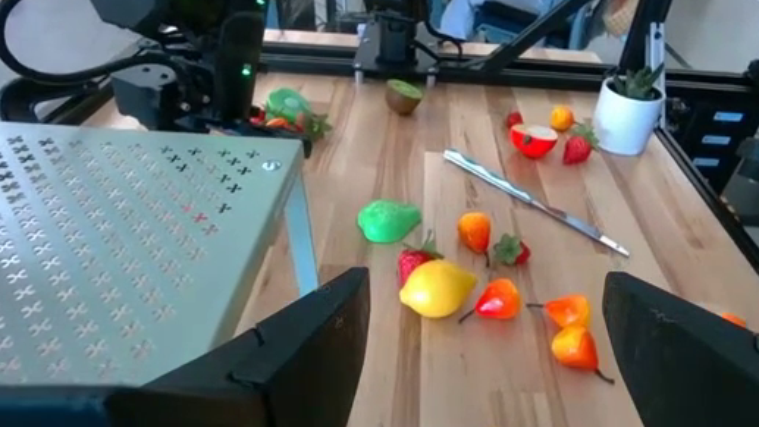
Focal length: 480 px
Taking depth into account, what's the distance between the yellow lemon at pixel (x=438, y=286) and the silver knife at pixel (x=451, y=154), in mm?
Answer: 232 mm
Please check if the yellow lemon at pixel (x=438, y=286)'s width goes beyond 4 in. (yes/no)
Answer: No.
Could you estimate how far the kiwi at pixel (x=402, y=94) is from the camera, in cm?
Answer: Roughly 61 cm.
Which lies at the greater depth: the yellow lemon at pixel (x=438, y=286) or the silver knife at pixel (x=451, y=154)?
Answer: Probably the silver knife.
